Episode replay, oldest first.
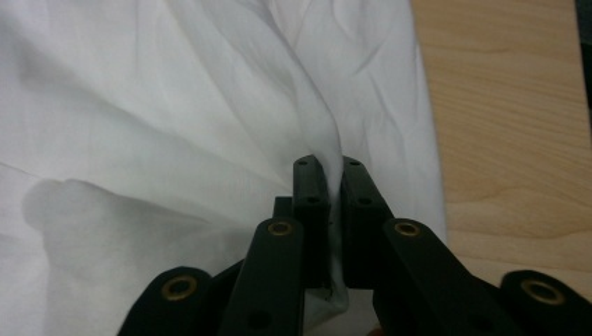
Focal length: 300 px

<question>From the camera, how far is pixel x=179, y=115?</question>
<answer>15.5 cm.</answer>
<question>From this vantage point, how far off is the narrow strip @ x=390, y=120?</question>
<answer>15.2 cm.</answer>
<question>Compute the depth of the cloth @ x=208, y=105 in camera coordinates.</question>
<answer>15.7 cm.</answer>
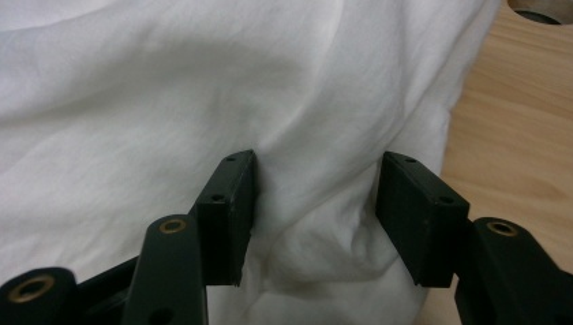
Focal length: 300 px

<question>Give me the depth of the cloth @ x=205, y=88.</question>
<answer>12.8 cm.</answer>
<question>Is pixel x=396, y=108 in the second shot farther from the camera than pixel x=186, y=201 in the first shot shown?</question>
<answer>No.</answer>
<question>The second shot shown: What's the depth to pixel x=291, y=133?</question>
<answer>10.6 cm.</answer>
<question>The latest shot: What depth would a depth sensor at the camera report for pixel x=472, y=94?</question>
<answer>17.0 cm.</answer>
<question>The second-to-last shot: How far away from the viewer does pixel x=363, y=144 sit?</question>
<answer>14.4 cm.</answer>
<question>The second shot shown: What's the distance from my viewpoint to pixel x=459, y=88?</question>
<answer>14.0 cm.</answer>
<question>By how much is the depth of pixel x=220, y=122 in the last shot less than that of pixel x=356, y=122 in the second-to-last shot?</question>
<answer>2.4 cm.</answer>
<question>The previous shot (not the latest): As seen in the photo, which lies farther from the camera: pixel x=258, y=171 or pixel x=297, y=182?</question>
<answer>Pixel x=258, y=171.</answer>
